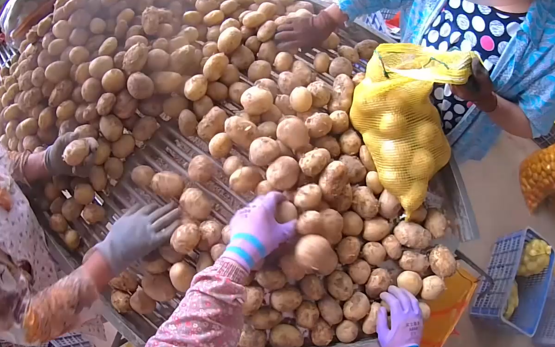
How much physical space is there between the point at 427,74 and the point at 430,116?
151 millimetres

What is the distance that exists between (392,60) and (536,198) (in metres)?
1.658

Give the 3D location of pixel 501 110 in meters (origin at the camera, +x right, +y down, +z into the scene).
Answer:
(0.419, -0.129, 0.407)

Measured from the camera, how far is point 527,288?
1052mm

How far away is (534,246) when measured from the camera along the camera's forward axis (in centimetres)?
103.9

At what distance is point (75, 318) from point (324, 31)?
2.668 ft

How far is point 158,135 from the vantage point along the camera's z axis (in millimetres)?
656

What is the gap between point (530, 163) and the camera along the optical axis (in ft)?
4.089

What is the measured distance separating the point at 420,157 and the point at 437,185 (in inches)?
6.35

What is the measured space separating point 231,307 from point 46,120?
64.4cm

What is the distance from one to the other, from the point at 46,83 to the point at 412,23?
936mm

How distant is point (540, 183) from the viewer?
1.198 meters

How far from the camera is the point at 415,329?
0.447m

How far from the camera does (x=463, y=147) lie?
0.625 metres

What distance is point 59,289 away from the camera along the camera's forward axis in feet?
1.147

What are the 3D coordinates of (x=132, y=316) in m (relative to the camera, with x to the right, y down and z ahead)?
(-0.311, 0.297, 0.496)

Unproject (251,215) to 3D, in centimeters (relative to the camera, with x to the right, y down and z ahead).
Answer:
(-4.2, 6.7, 45.9)

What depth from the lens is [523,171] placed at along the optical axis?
4.337 feet
